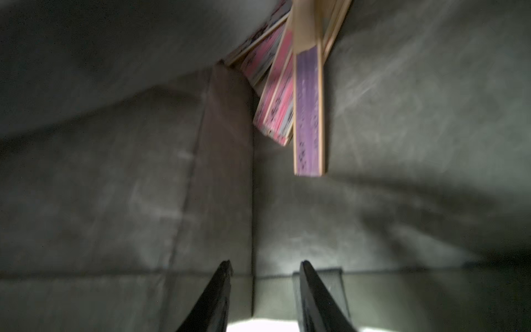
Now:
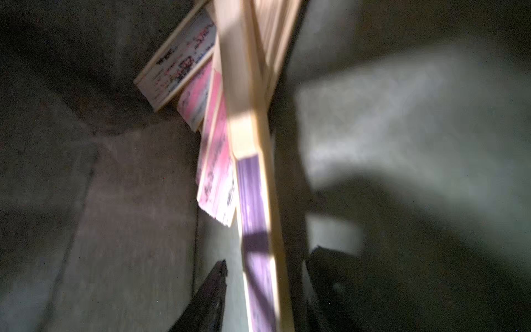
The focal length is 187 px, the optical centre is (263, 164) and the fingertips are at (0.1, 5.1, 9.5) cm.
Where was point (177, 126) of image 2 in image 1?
[241, 79]
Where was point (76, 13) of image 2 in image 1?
out of view
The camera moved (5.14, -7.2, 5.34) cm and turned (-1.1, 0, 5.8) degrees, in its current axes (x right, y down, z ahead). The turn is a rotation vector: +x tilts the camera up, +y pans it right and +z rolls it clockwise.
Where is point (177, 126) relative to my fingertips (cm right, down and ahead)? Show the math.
In image 1: (241, 79)
Lens distortion: small
Without the rotation = (241, 79) rotated by (1.1, 0, -5.8) degrees = (232, 77)
Shift in x = 232 - 177 = 55 px
Pixels from centre = 232 - 263 = -31 px
Depth = (focal length * move right - pixels from centre * move ahead) / shift = (187 * 5.14 - (-31) * 5.34) / 55 = (961.18 - (-165.54)) / 55 = 1126.72 / 55 = 20.5 cm
Right of the camera: about -9.5 cm
Down from the camera: about -3.9 cm
Offset = (right, down, depth) - fingertips = (-9.5, -3.9, 20.5) - (0.1, 5.1, 9.5) = (-9.6, -9.0, 11.0) cm
Is that point where the fingertips would close? no
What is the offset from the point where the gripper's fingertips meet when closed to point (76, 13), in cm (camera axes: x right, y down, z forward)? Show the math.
In image 1: out of view, so can't triangulate
Depth by eye: about 14.4 cm
Right of the camera: about -14.5 cm
Down from the camera: about -10.9 cm
Offset = (right, down, depth) - fingertips = (-14.5, -10.9, 14.4) - (0.1, 5.1, 9.5) = (-14.6, -16.0, 4.9) cm
Is that point where the fingertips would close? no
